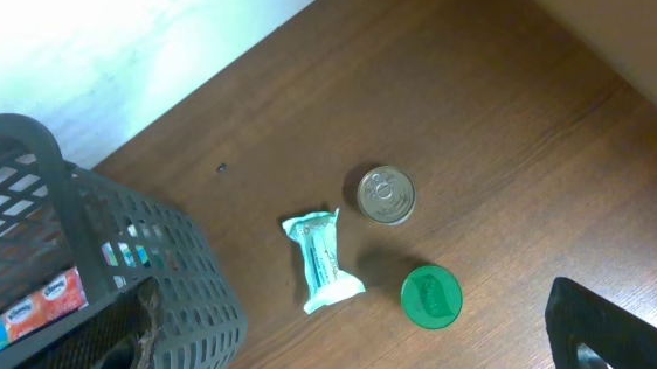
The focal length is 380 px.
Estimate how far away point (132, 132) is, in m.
0.615
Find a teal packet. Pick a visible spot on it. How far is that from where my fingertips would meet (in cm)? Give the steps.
Where the fingertips would meet: pixel (355, 296), depth ~ 9.5 cm
Teal packet: pixel (334, 285), depth ~ 45.6 cm
Forward = object depth - fingertip depth = 45.6 - 9.5 = 36.1 cm
Right of the fingertips ~ -2.6 cm
Down from the fingertips ~ 11.9 cm
Total distance = sqrt(forward**2 + right**2 + down**2) = sqrt(36.1**2 + (-2.6)**2 + 11.9**2) = 38.1 cm
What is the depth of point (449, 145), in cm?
52.8
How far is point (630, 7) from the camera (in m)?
0.439
